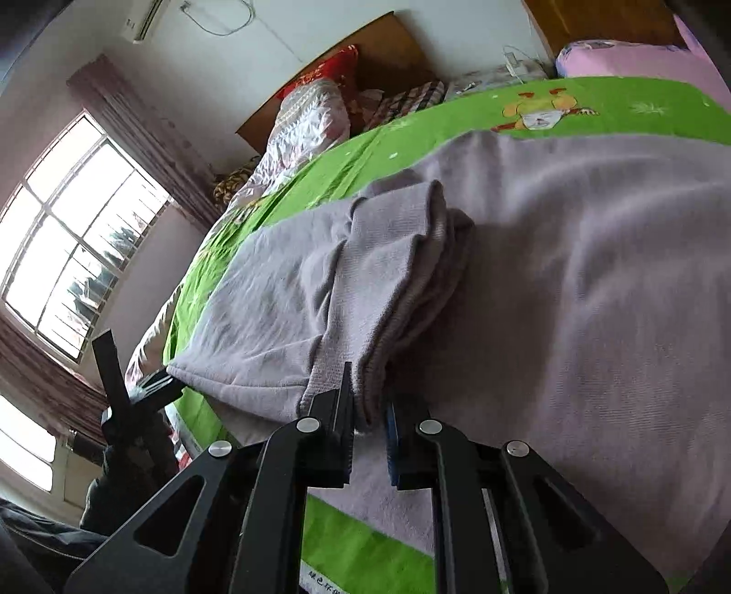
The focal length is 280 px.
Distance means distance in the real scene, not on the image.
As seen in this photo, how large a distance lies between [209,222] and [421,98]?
1.756 meters

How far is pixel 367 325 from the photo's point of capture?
11.9cm

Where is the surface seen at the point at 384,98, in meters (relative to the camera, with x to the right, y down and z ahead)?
(0.115, -1.122, 1.265)

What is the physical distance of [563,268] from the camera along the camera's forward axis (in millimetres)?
114

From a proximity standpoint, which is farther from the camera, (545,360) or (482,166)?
(482,166)

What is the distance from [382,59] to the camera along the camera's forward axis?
3.522 ft

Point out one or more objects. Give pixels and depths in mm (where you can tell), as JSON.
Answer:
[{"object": "pants", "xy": [393, 274], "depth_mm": 127}, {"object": "window", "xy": [69, 238]}]

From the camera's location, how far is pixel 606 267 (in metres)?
0.097

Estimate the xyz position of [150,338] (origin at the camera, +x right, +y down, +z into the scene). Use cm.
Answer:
(-73.6, 12.8, 76.8)

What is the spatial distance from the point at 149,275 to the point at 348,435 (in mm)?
2280

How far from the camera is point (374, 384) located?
0.107 m

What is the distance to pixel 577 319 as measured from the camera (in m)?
0.099

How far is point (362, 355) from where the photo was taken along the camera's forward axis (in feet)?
0.363

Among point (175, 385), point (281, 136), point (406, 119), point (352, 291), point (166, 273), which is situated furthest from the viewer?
point (166, 273)

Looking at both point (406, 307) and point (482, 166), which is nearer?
point (406, 307)

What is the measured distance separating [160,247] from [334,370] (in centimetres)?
230.4

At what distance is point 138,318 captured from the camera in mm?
1581

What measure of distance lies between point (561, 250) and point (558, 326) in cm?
4.3
